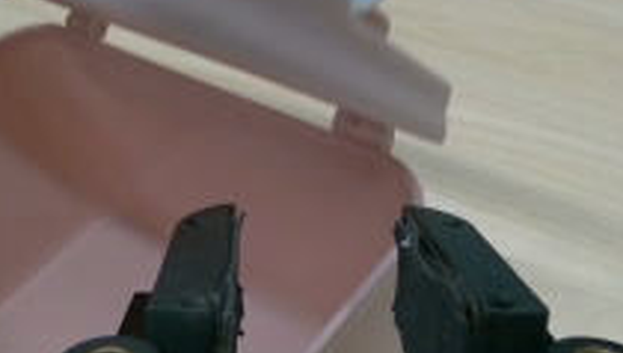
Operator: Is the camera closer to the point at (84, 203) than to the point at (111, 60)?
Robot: nope
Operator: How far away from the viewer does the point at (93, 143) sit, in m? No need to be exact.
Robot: 0.33
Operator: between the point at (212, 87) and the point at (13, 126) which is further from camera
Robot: point at (13, 126)
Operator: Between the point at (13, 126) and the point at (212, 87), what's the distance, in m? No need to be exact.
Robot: 0.13
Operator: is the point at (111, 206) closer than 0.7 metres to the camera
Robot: yep
